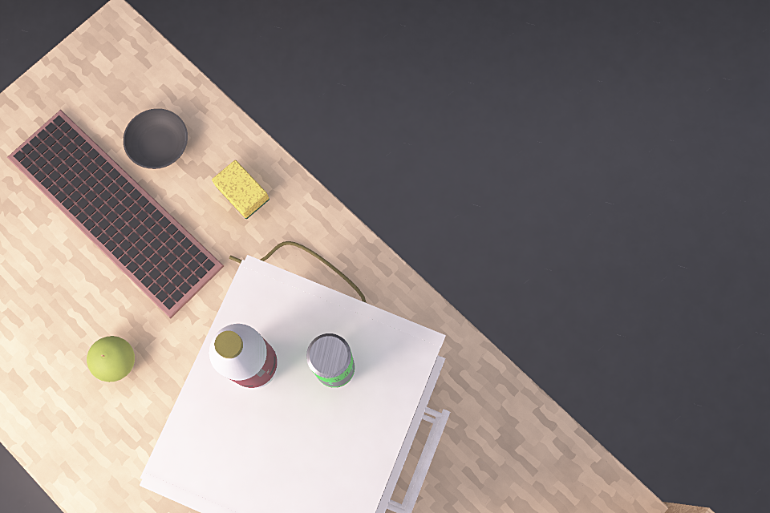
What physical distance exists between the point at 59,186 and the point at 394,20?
1.393 m

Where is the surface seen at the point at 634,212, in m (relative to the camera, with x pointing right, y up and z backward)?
(0.734, 0.131, -2.412)

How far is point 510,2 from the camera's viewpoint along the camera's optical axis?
258.2 cm

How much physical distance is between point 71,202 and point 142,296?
0.712 ft

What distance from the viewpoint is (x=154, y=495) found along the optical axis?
136.2cm

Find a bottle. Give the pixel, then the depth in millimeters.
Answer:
(243,356), 934 millimeters

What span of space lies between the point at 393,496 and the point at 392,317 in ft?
1.330

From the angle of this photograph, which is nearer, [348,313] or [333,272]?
[348,313]

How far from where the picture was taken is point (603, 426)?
88.96 inches

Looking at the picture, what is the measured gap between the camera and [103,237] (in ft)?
4.770

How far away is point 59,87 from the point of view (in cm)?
154.3

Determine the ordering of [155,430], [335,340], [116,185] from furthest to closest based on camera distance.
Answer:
[116,185] → [155,430] → [335,340]

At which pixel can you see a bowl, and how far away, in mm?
(155, 139), 1514 mm

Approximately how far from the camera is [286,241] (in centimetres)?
146.4

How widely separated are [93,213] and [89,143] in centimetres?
13.5

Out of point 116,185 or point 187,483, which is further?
point 116,185

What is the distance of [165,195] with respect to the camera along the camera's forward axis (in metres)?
1.491

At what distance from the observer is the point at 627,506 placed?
4.458 feet

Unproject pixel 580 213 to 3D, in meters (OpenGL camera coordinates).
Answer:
(0.575, 0.126, -2.411)
